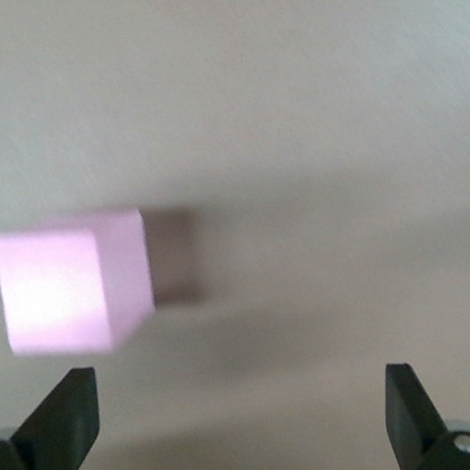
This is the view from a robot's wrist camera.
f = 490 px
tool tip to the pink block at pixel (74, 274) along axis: 84 mm.
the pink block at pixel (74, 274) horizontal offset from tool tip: Left: 90 mm.
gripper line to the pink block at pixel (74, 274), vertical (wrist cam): Up: 9 mm.
